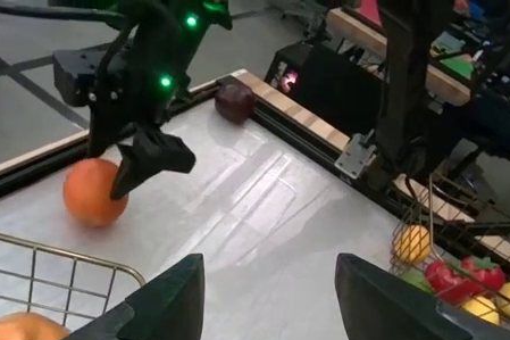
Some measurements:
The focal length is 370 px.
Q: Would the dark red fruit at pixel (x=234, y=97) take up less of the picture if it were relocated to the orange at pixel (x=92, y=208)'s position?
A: no
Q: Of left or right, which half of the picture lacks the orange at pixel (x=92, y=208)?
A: right
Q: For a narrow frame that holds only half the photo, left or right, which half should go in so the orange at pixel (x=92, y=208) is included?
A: left
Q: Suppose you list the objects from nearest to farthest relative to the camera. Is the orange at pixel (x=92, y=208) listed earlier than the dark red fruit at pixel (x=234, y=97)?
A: yes
